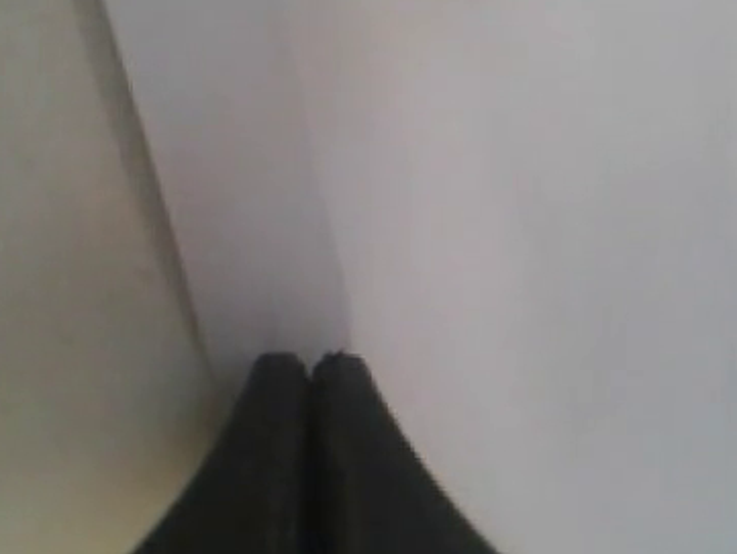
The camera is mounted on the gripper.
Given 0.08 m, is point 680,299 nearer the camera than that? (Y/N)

N

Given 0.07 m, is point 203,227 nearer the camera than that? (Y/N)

N

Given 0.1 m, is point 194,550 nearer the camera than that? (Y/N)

Y

